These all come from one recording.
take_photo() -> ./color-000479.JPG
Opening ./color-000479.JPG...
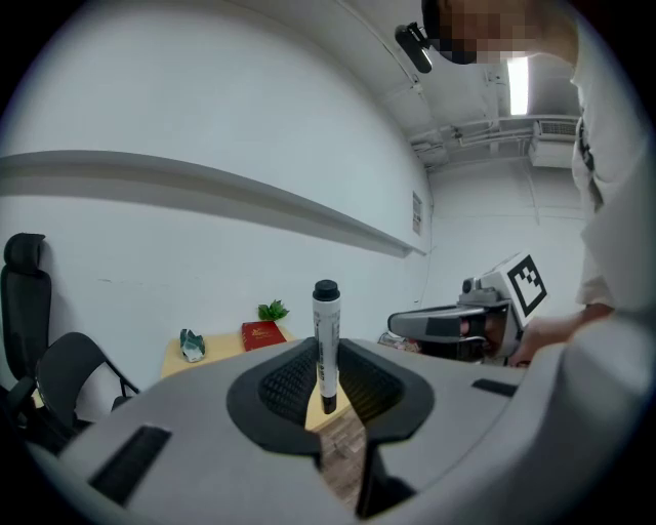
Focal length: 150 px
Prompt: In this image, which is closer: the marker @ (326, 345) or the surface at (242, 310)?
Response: the marker @ (326, 345)

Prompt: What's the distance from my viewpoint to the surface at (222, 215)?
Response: 66.5 cm

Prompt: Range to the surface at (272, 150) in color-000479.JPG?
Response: 64.6 cm

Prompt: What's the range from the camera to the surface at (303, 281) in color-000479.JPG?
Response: 101.7 cm

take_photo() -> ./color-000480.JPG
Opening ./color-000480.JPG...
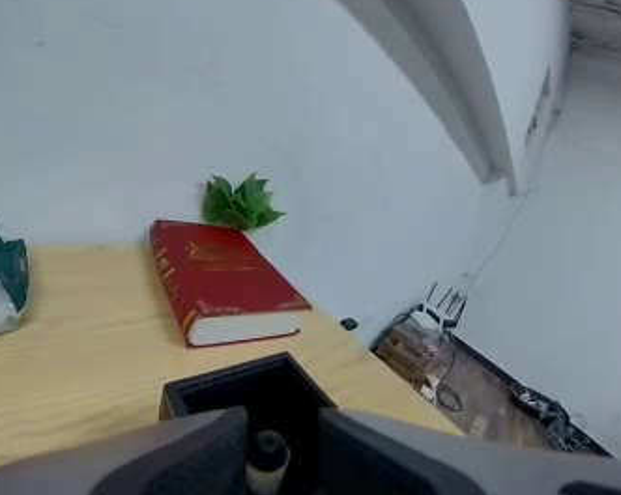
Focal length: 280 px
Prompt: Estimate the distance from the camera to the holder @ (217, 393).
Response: 14.9 cm

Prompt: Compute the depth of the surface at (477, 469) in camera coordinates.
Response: 5.1 cm

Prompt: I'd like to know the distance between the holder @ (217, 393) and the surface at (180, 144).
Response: 44.4 cm

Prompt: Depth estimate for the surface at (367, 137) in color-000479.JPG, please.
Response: 118.0 cm

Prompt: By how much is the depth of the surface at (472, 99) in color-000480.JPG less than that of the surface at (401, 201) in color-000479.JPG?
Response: 58.2 cm

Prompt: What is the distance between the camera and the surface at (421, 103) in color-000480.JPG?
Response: 89.9 cm

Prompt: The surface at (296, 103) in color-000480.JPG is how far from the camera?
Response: 58.1 cm

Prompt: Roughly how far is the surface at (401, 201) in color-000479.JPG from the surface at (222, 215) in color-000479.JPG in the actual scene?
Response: 173.4 cm

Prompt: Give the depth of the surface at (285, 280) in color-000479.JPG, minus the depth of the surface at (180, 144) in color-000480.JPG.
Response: 47.2 cm

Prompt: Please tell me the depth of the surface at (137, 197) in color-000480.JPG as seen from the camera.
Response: 44.1 cm

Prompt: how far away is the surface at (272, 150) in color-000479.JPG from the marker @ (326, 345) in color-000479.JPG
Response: 87.0 cm

